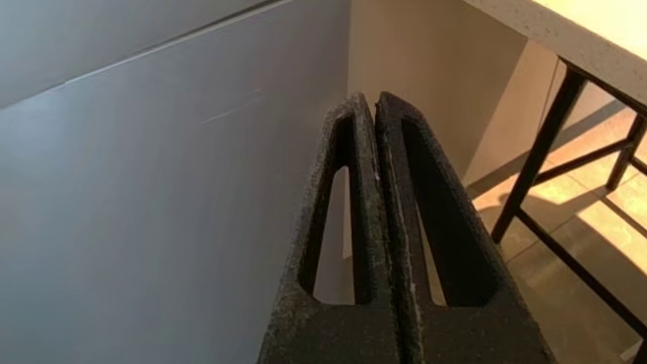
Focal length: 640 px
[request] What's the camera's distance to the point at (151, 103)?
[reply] roughly 692mm
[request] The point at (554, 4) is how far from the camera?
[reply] roughly 601mm
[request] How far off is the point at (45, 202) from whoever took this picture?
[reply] roughly 687mm
